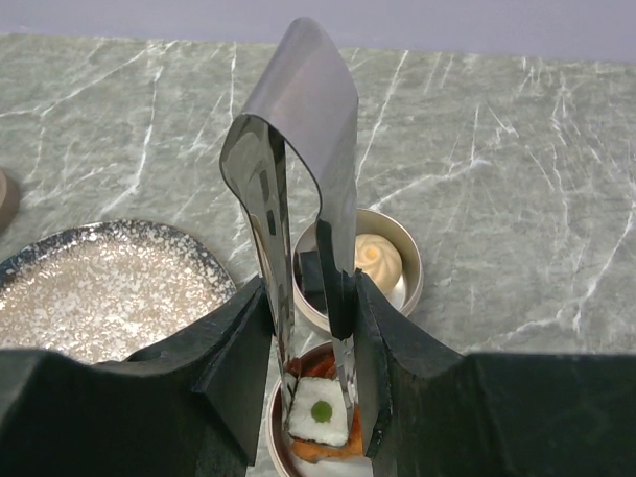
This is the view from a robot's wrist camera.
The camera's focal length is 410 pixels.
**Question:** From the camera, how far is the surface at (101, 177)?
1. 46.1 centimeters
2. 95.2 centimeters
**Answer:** 1

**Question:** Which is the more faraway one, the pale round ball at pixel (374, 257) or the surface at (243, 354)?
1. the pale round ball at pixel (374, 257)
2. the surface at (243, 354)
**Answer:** 1

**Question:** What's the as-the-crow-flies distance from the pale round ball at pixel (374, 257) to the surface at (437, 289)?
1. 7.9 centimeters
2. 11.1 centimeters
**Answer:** 1

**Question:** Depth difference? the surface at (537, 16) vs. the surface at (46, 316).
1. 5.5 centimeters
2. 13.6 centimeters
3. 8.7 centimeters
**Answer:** 2

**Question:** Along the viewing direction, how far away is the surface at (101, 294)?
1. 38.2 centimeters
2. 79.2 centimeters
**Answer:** 1

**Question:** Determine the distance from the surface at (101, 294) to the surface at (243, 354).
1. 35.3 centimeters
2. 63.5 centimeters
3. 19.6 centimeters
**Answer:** 1

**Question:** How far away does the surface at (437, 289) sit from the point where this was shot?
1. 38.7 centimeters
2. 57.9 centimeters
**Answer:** 1

